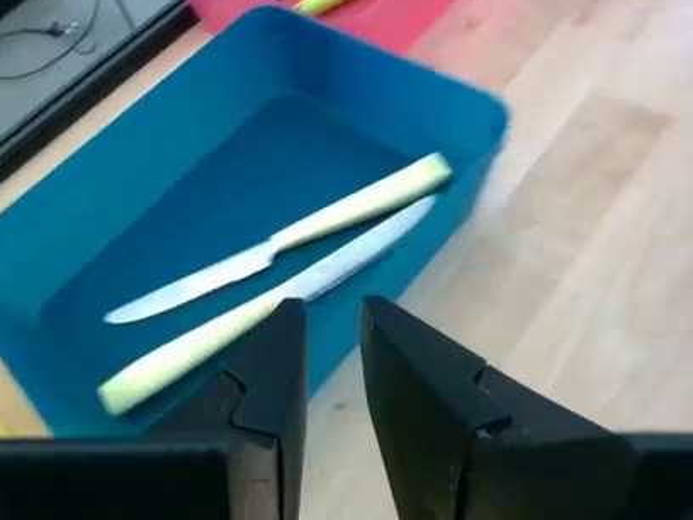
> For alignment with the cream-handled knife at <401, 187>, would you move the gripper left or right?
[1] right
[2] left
1
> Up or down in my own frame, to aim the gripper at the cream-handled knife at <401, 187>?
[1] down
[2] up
1
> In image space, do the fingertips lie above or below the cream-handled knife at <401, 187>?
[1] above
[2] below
2
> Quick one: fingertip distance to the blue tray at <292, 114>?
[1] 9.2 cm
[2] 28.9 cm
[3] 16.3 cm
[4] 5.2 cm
2
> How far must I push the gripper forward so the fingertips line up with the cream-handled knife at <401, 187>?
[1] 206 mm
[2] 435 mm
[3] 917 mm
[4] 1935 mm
1
